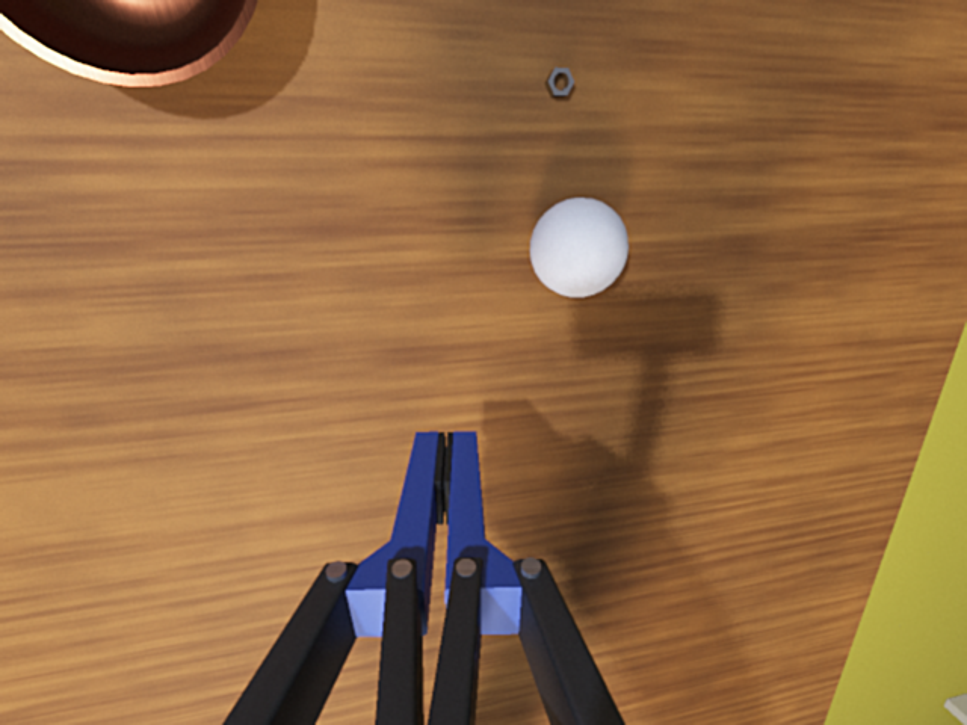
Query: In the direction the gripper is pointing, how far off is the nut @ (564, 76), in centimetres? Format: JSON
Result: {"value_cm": 9.9}
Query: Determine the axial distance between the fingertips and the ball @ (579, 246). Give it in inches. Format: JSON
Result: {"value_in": 2.0}
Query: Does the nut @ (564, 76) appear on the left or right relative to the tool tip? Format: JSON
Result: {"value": "right"}
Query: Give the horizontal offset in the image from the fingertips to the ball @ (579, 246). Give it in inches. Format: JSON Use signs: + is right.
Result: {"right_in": 2.0}
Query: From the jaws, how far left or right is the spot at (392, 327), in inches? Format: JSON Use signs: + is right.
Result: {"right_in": -1.1}
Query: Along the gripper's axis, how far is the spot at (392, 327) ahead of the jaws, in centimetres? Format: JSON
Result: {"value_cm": 6.9}
